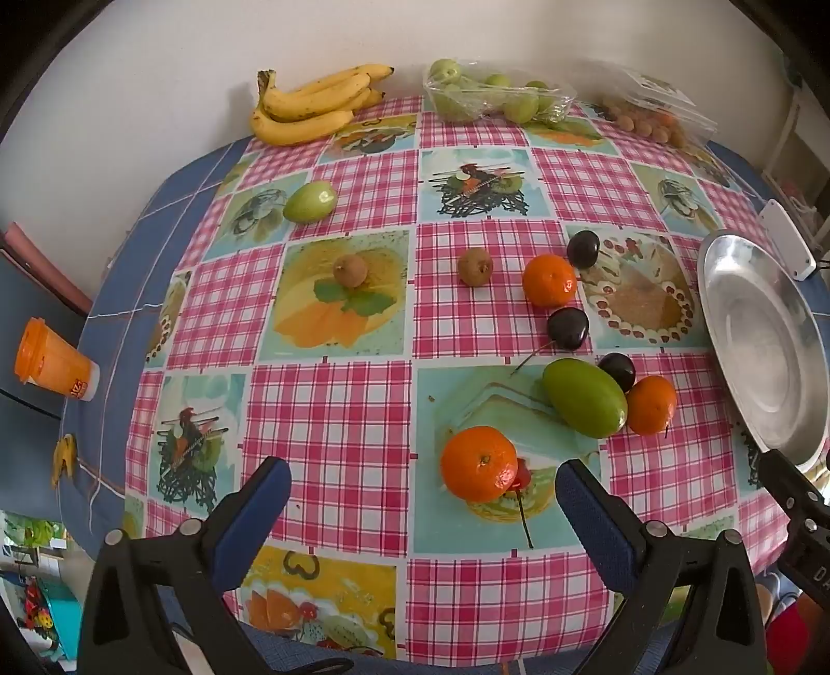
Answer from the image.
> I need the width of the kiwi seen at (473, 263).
0.9 inches
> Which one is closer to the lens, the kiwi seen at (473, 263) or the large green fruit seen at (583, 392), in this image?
Going with the large green fruit.
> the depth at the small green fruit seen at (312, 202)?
Looks like 9.7 inches.
